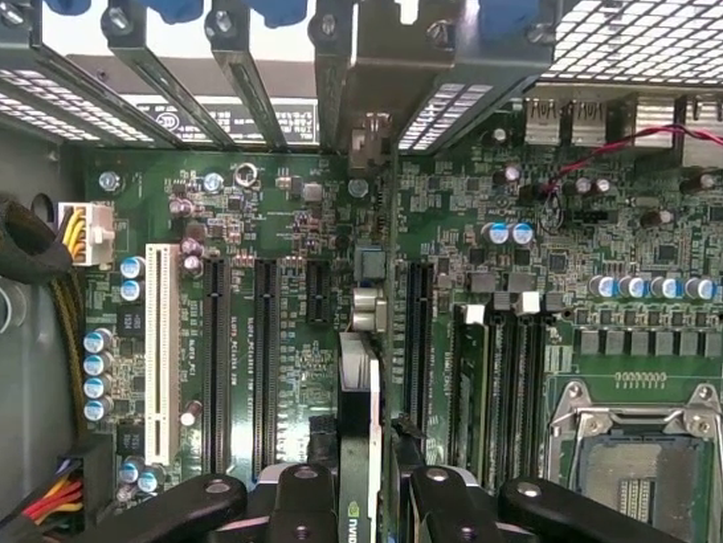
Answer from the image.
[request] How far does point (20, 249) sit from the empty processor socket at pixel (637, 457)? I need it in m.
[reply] 0.246 meters
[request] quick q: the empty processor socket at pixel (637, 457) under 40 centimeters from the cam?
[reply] yes
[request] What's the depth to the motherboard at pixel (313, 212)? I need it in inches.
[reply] 8.3 inches
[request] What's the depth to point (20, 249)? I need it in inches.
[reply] 6.0 inches
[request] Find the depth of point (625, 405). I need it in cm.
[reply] 22.2 centimeters
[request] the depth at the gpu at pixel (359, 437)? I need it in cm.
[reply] 14.2 centimeters
